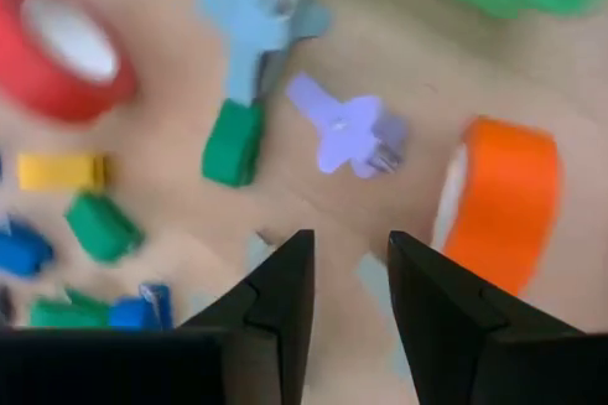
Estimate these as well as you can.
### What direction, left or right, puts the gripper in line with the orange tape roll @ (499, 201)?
right

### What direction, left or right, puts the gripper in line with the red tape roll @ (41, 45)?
left

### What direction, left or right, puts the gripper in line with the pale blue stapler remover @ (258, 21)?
left

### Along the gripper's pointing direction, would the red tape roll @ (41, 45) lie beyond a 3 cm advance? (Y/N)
Y

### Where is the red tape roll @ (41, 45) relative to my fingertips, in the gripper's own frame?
11 cm to the left, 5 cm up, 6 cm forward

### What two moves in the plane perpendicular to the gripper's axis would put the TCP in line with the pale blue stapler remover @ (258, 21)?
3 cm to the left, 6 cm up

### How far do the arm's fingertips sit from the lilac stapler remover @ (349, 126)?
approx. 5 cm

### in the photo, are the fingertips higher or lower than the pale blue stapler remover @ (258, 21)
lower

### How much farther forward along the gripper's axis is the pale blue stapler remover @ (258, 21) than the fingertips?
approx. 6 cm

